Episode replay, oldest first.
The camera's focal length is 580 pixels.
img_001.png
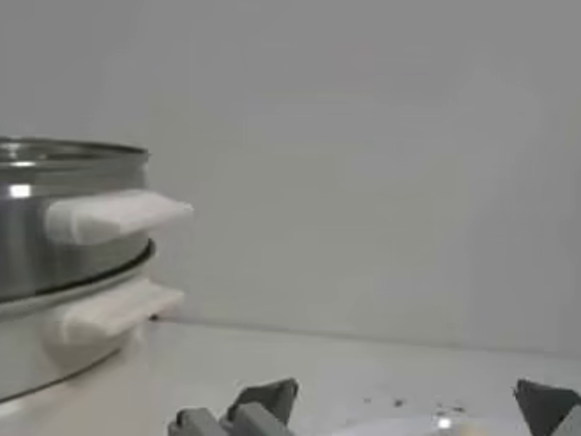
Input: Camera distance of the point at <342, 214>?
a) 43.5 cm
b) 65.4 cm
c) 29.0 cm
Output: b
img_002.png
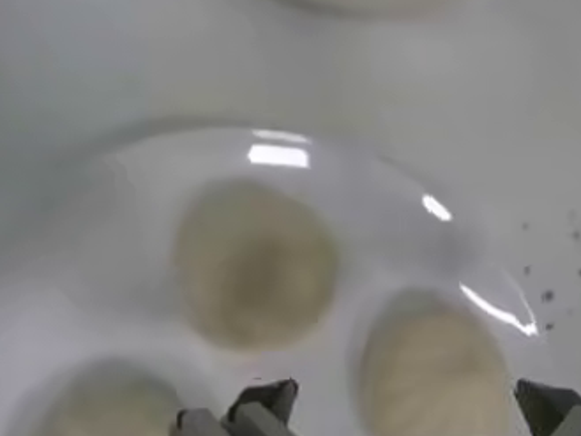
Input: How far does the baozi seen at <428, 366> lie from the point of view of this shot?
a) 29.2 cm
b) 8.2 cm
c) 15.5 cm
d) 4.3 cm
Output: a
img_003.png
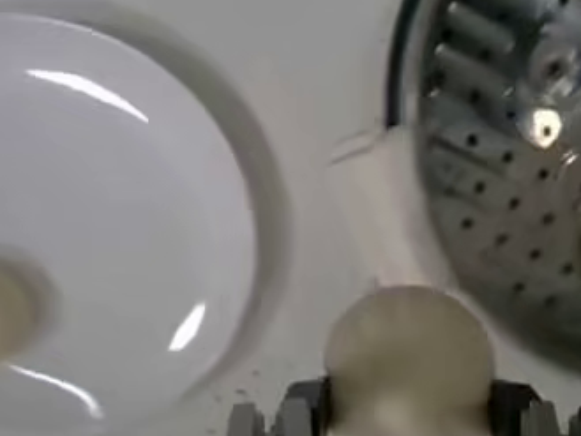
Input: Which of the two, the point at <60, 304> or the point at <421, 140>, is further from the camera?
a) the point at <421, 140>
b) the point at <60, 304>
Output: b
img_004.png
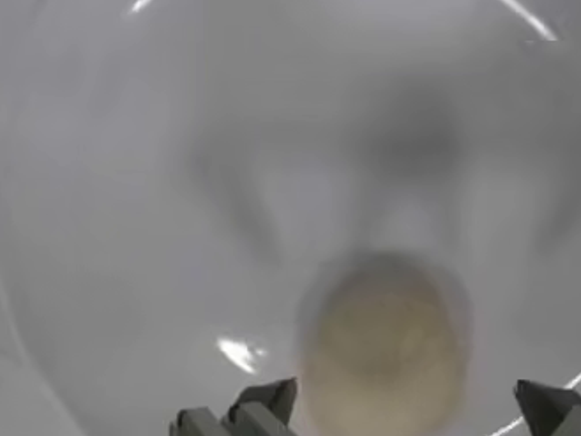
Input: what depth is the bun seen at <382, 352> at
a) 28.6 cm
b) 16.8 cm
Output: a
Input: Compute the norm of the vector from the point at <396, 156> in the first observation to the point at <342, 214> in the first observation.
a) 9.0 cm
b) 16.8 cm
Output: a
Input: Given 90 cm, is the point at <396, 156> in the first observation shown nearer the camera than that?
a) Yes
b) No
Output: a
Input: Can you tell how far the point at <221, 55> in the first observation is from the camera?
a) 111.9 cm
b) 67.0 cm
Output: b
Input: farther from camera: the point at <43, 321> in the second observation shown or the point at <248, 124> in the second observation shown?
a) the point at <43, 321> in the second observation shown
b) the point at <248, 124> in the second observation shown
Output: b
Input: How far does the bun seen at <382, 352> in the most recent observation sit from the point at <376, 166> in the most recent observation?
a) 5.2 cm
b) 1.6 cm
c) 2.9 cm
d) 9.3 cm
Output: d
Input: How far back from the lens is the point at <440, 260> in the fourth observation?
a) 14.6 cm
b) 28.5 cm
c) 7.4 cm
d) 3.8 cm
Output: b
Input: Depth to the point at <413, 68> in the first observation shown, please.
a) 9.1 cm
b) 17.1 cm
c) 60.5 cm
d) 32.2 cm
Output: c
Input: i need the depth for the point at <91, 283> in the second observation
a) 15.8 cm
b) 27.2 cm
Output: b
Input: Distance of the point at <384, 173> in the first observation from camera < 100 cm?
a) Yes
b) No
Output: a
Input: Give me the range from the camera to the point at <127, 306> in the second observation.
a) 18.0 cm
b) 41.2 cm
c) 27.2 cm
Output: c
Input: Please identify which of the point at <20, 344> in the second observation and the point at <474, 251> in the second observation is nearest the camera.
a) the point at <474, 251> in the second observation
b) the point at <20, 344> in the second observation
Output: b
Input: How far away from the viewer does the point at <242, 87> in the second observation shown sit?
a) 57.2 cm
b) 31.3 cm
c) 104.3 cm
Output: b
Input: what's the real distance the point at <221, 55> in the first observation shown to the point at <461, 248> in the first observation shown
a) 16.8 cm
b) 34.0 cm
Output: b
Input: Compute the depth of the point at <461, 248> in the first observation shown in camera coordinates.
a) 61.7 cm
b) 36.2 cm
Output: a
